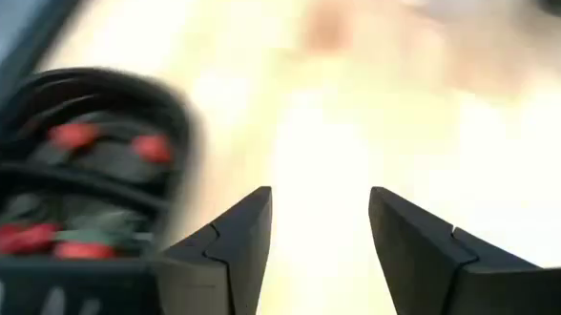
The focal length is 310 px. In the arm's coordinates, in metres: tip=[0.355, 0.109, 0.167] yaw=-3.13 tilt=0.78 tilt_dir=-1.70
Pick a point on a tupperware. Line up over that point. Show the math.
Tupperware: at (101, 172)
Spot straight below the gripper: (280, 250)
Offset right in the picture ≈ -0.145 m
Offset up in the picture ≈ 0.054 m
Picture right, in the arm's axes = (cos(yaw), sin(yaw)) = (cos(-3.13), sin(-3.13)) = (-1.000, -0.012)
Picture up, in the arm's axes = (-sin(yaw), cos(yaw)) = (0.012, -1.000)
Move = offset right × picture right + offset up × picture up = -0.145 × (-1.000, -0.012) + 0.054 × (0.012, -1.000) = (0.146, -0.052) m
New position = tip + move = (0.355, 0.109) + (0.146, -0.052) = (0.501, 0.057) m
Distance to move = √(0.146² + (-0.052)²) = 0.155 m
Lined up to begin with (within 0.02 m)? 0.155 ≥ 0.02, so no
